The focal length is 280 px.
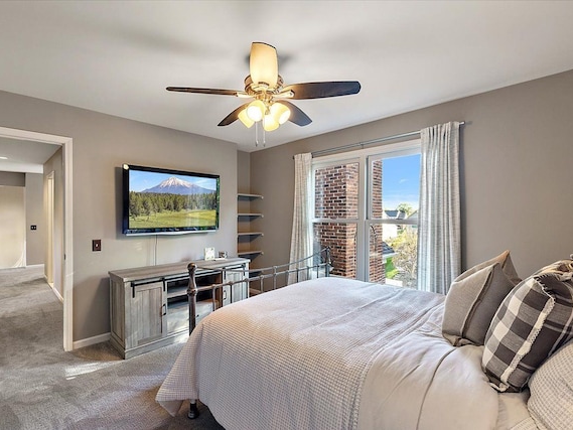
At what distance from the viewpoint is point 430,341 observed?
1413 mm

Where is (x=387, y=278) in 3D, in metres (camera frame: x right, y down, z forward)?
(1.23, 0.78, 3.57)

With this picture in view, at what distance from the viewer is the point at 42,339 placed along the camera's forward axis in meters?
3.05

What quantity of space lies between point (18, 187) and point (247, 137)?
7.35 m

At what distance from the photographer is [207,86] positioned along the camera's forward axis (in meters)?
2.50

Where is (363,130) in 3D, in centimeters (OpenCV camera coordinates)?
(95, -106, 363)

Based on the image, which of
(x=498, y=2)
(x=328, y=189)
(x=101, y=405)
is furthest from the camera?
(x=328, y=189)

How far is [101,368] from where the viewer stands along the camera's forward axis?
8.31 feet

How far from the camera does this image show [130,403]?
2060 mm

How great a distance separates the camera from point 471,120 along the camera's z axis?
9.34 feet

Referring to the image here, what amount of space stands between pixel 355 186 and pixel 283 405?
291 centimetres

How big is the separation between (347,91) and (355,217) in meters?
2.13

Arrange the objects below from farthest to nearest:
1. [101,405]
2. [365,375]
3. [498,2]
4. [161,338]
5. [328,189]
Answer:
[328,189] → [161,338] → [101,405] → [498,2] → [365,375]

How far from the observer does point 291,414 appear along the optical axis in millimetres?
1284

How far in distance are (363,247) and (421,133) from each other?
4.82 feet

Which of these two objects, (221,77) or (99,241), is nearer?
(221,77)

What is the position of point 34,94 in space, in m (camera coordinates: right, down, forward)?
(-2.38, -1.14, 2.56)

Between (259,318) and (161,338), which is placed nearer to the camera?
(259,318)

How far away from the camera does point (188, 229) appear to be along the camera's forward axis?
3.73m

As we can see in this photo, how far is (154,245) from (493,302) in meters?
3.38

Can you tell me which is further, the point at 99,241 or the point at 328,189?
the point at 328,189

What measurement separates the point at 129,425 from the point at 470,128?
3740 millimetres

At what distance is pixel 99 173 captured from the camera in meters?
3.06
